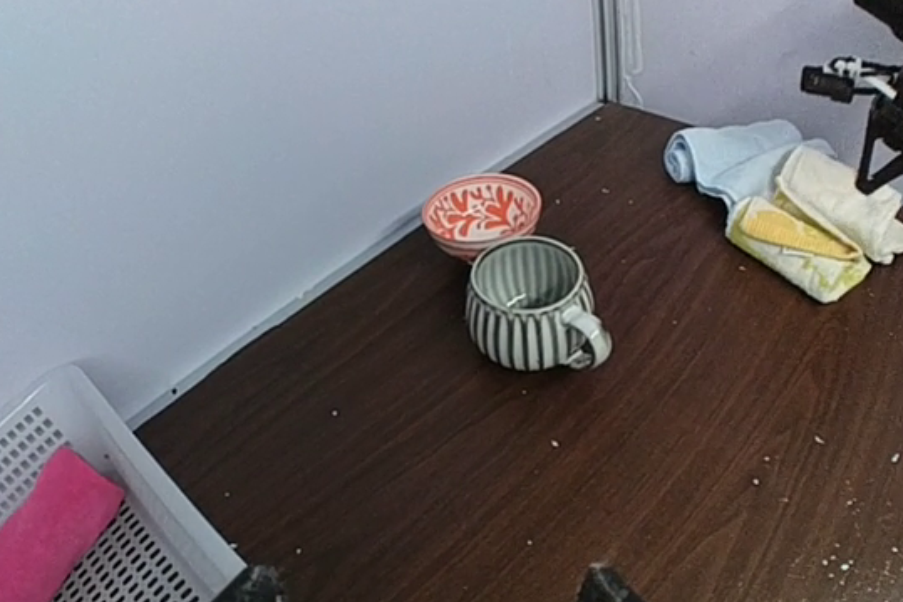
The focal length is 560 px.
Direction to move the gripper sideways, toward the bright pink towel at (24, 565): left.
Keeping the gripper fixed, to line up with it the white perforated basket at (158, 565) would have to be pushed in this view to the right.
